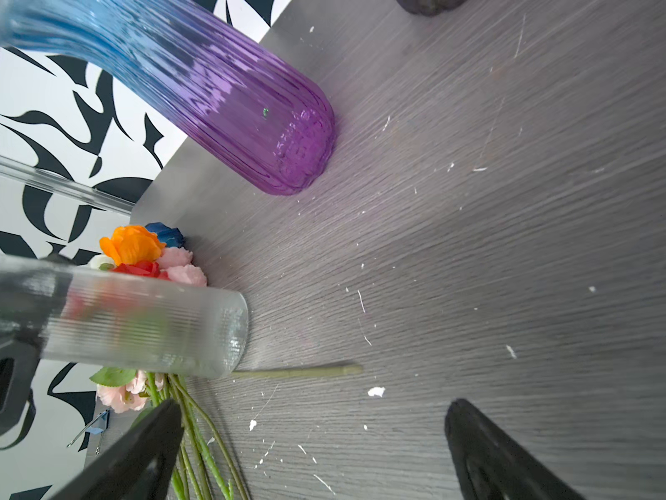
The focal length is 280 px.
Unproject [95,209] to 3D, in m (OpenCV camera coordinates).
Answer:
(-0.691, -0.111, 0.771)

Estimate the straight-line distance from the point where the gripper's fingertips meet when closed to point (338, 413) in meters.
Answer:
0.119

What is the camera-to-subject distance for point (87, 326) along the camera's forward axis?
20.7 centimetres

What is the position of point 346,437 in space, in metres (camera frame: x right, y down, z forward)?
(0.008, 0.119, 0.190)

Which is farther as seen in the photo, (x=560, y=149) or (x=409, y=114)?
(x=409, y=114)

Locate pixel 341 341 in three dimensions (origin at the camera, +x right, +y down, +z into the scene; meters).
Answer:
(0.005, 0.065, 0.212)

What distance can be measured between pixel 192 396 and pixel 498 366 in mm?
335

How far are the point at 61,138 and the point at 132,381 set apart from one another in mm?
626

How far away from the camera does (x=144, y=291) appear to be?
24.0 centimetres

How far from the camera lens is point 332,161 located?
267 mm

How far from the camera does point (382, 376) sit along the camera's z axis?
0.604 feet

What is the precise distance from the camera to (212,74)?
19.7cm

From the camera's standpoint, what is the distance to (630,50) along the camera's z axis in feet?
0.478

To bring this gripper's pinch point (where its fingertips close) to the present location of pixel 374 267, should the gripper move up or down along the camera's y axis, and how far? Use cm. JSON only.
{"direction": "up", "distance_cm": 3.9}

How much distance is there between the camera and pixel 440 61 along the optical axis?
0.216m

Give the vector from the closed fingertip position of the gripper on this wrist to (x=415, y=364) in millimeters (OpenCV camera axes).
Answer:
(56, 14, 79)

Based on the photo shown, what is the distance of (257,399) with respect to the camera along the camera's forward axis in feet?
0.838

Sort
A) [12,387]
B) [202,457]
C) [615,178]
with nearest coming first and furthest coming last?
[615,178] → [12,387] → [202,457]

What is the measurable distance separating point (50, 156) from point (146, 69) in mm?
740

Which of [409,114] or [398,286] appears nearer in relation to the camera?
[398,286]

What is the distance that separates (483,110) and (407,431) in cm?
19.2

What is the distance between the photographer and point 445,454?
152 millimetres

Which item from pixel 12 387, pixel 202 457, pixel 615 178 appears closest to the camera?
pixel 615 178

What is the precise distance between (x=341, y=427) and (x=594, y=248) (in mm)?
172

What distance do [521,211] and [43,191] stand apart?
102.2 cm

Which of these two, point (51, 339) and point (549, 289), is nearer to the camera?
point (549, 289)

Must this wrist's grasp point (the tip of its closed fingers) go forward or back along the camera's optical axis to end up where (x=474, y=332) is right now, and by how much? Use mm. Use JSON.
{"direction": "forward", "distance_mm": 64}
